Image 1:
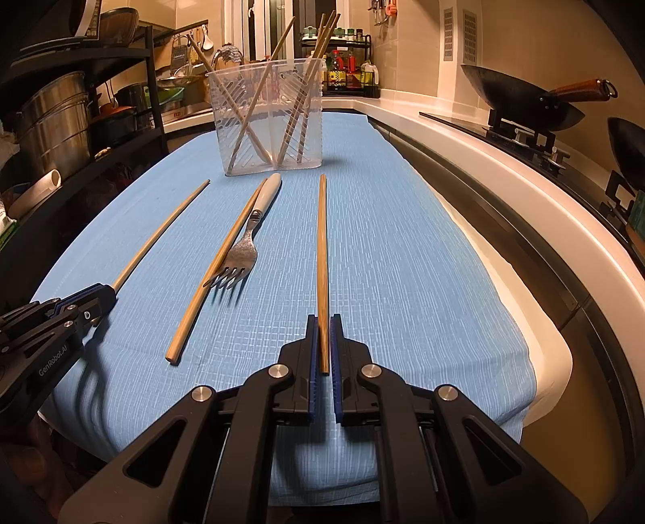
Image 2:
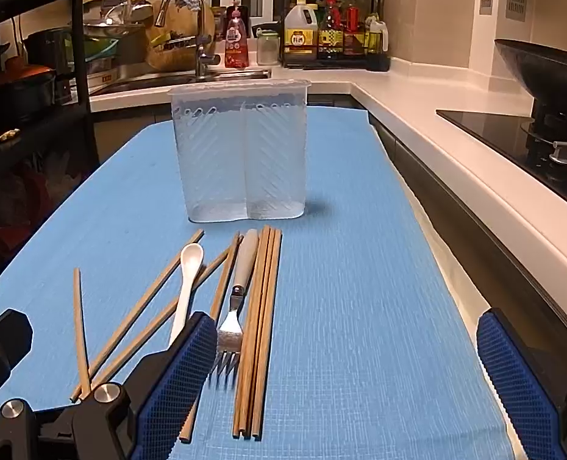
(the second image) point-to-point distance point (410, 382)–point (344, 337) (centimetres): 6
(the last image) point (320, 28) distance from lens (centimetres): 131
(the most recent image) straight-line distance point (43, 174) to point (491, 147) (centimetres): 116
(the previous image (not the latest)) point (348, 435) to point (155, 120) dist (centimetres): 116
